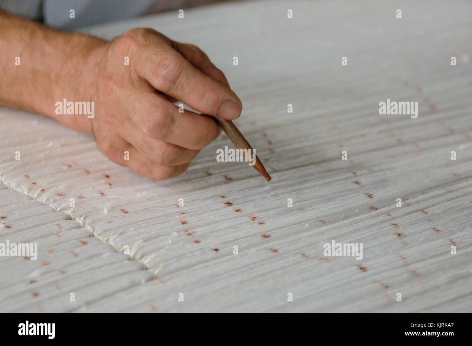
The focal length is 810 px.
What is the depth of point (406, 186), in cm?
53.1
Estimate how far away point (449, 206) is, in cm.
50.5
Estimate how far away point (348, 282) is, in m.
0.442
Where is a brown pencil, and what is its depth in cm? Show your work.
Position in the image: (240, 143)
Edges: (215, 116), (270, 179)
Size in pixels = √((270 - 215)² + (179 - 116)²) = 84 px
True size ≈ 5.2 cm
Depth = focal length × true size / size in pixels = 810 × 5.2 / 84 = 50.1 cm
